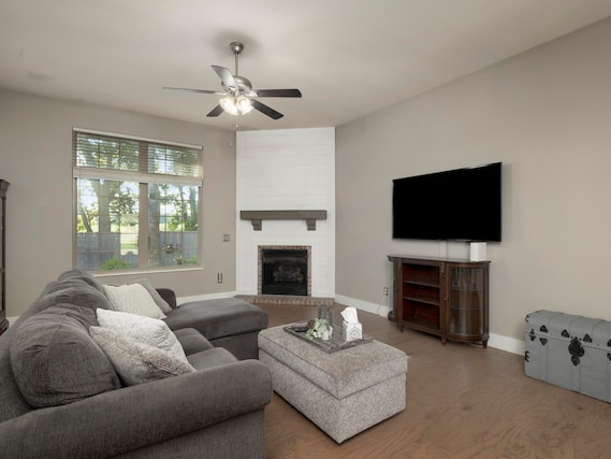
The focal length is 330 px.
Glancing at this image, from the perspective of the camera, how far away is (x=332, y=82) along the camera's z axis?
3947 mm

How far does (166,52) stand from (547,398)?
14.6 ft

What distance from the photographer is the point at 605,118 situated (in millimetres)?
2685

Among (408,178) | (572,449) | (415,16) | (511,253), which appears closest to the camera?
(572,449)

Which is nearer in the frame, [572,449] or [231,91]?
[572,449]

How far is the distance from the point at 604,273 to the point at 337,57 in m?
3.10

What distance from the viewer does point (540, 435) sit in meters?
1.97

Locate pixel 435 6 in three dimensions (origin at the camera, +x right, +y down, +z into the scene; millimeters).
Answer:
(1020, -1739, 2571)

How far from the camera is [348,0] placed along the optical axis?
2.55 metres

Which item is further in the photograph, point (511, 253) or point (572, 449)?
point (511, 253)

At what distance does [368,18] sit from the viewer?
2.75 meters

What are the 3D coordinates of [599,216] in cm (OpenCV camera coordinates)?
(247, -11, 270)

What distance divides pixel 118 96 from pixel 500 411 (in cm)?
526

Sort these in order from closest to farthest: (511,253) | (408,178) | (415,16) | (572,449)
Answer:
(572,449) → (415,16) → (511,253) → (408,178)

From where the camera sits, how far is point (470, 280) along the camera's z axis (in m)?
3.45

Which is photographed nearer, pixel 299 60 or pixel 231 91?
pixel 231 91

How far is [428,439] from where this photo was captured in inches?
77.1

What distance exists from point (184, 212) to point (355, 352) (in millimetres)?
4243

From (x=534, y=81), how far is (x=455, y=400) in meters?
2.99

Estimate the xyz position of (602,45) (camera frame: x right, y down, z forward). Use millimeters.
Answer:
(2497, -1539, 2697)

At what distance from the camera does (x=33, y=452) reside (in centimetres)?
104

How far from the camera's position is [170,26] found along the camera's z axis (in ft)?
9.61

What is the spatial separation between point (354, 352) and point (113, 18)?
10.7ft
